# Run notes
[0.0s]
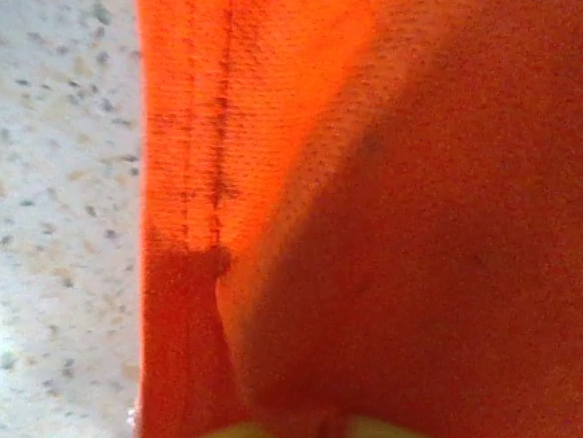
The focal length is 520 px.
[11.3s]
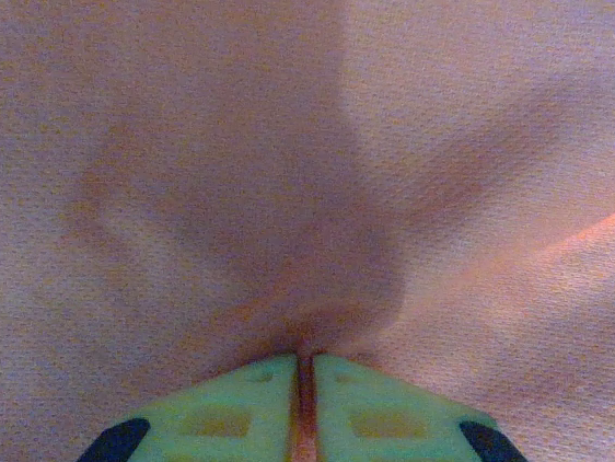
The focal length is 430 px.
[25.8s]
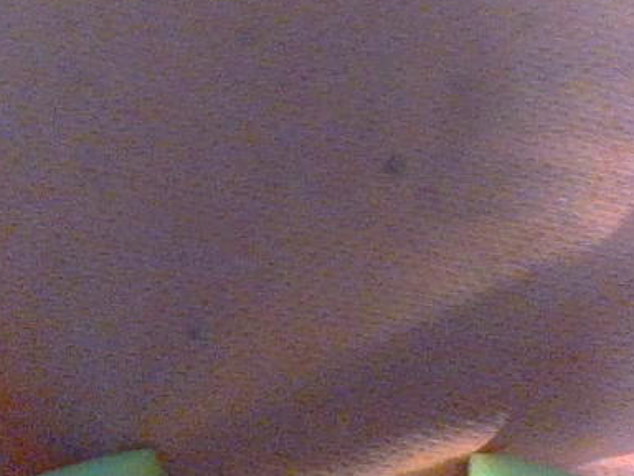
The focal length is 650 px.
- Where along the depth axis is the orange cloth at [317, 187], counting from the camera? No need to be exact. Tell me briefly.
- 8cm.
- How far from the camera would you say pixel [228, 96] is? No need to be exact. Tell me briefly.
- Estimated at 8cm.
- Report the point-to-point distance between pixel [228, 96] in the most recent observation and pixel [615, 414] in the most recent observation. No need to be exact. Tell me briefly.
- Somewhere around 7cm.
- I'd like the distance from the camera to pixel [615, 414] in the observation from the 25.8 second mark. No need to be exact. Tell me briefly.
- About 9cm.
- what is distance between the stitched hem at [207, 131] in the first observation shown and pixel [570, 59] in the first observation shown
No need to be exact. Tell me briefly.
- approx 7cm
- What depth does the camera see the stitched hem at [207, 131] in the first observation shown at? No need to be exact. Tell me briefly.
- It's 10cm away.
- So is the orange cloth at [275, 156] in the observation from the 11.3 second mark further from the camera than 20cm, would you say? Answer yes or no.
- No
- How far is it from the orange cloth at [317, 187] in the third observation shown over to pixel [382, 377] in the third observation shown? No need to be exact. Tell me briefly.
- 3cm
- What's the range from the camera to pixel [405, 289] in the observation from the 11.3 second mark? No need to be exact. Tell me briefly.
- It's about 9cm away.
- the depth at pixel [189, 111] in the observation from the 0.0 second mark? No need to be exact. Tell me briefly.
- Somewhere near 10cm.
